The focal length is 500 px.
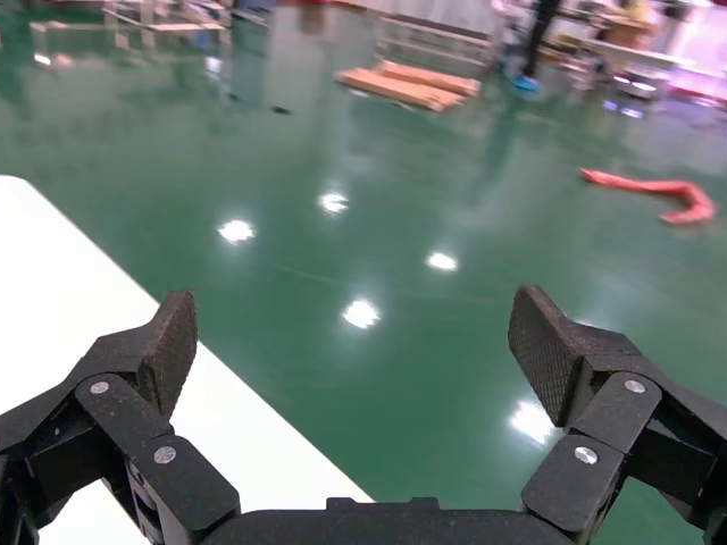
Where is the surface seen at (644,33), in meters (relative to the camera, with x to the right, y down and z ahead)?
(2.774, -2.373, 5.135)

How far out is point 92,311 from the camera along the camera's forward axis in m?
0.653

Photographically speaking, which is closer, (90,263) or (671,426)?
(671,426)

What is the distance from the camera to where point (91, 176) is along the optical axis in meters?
2.325

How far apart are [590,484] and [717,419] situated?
3.7 cm

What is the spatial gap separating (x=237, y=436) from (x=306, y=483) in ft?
0.304

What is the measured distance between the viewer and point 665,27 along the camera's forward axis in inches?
199.74

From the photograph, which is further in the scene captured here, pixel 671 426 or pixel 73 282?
pixel 73 282

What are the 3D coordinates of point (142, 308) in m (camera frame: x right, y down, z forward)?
(-0.311, 0.050, 0.673)

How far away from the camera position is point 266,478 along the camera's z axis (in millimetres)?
506

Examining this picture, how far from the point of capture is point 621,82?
16.896ft

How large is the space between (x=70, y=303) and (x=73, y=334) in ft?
0.211

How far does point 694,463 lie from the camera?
0.097 metres

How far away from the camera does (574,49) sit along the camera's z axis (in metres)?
5.280

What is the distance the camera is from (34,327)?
615 millimetres

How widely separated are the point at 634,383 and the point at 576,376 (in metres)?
0.016

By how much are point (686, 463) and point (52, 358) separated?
66.1 centimetres

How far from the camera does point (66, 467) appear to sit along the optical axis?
9.0 centimetres

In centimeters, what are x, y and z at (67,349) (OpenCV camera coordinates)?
(-37.6, 9.7, 59.7)

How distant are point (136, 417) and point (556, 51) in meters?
6.072

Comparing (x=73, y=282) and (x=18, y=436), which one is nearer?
(x=18, y=436)
